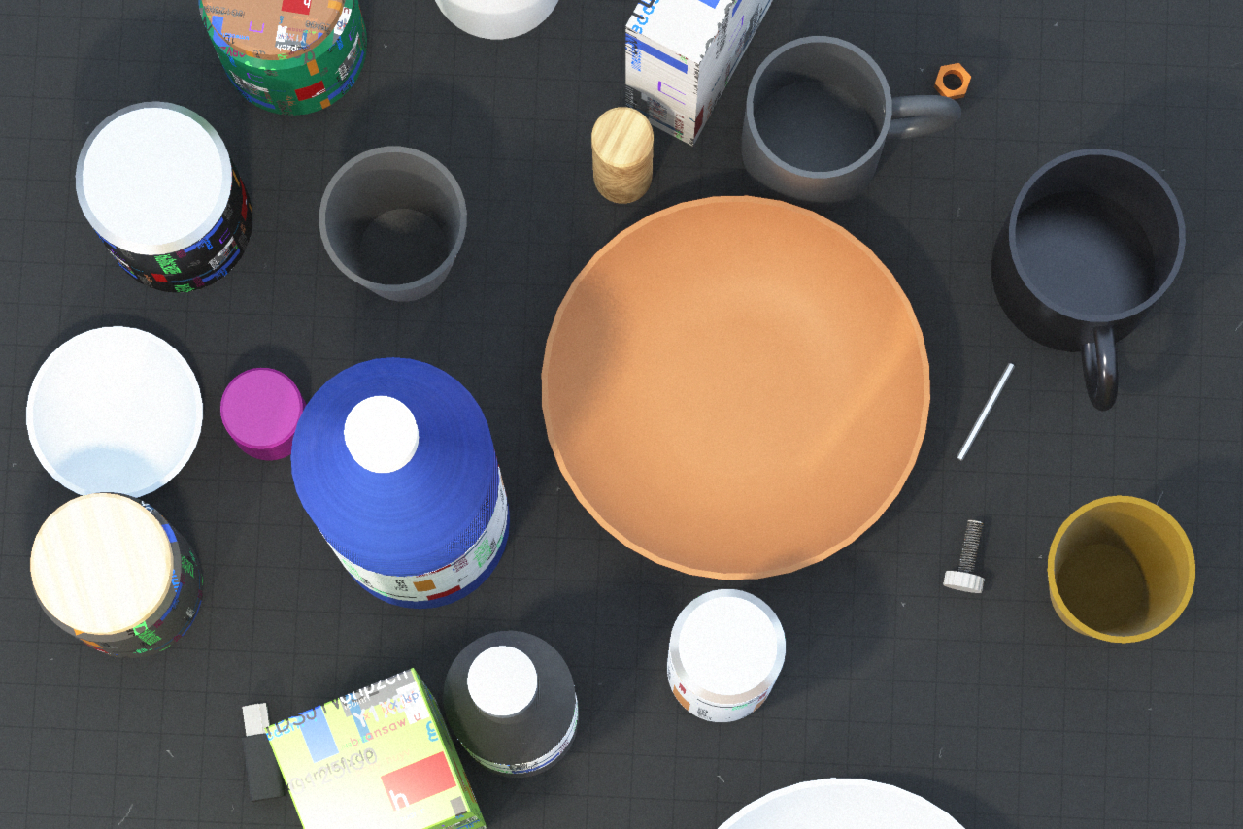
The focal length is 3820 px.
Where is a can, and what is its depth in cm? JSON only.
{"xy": [164, 196], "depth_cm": 180.3}
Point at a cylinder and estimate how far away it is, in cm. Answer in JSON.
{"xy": [622, 154], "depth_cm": 182.6}
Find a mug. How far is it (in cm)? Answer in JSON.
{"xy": [827, 122], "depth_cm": 191.6}
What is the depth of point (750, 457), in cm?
189.1
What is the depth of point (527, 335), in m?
1.904
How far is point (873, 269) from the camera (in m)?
1.871
